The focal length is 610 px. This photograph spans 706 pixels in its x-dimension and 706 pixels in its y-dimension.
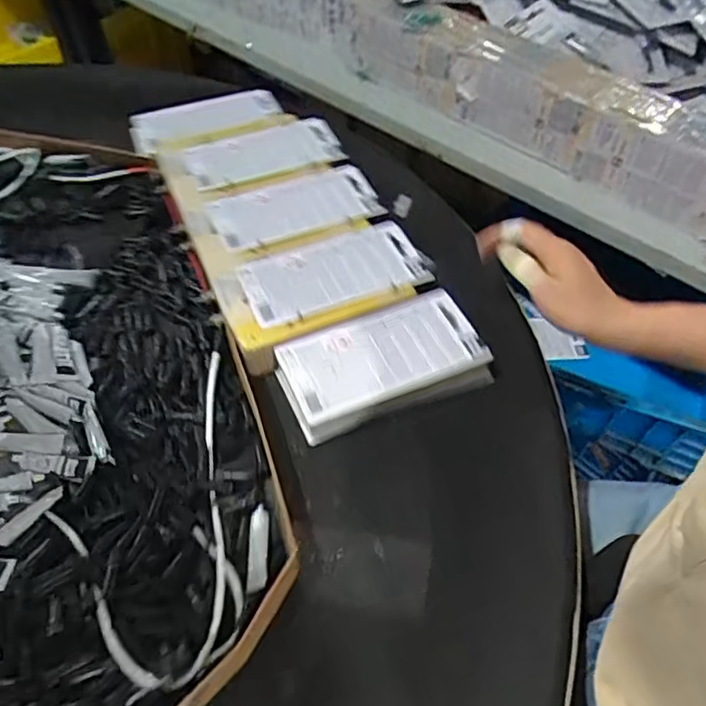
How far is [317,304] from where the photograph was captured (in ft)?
1.80

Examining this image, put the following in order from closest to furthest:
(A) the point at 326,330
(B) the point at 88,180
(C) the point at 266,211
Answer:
(A) the point at 326,330
(C) the point at 266,211
(B) the point at 88,180

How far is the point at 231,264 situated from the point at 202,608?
321 mm

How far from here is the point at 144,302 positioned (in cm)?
60.8

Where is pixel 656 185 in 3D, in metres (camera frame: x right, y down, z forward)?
(0.325, -0.180, 0.659)

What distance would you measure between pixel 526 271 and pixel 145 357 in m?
0.34

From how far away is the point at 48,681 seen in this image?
1.267 ft

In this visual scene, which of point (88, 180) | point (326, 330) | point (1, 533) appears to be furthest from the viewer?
point (88, 180)

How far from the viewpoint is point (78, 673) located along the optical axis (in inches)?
15.25

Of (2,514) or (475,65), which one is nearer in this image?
(2,514)

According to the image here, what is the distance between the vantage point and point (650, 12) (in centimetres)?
80.1

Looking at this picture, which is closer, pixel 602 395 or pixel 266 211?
pixel 266 211

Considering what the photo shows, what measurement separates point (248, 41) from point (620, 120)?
78.2 centimetres

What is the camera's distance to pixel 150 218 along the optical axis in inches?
28.28

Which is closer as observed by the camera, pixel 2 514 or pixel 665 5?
pixel 2 514

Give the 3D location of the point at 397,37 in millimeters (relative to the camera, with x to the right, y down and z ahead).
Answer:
(60, -425, 829)

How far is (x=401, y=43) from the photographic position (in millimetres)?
821

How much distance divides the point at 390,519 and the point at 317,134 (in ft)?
1.75

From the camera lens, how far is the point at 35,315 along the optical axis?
1.888ft

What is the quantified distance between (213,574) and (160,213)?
0.44 m

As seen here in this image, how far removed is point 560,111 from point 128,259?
501mm

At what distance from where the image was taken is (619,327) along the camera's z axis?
499 millimetres

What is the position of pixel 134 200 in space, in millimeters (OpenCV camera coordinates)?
(-258, -180, 726)
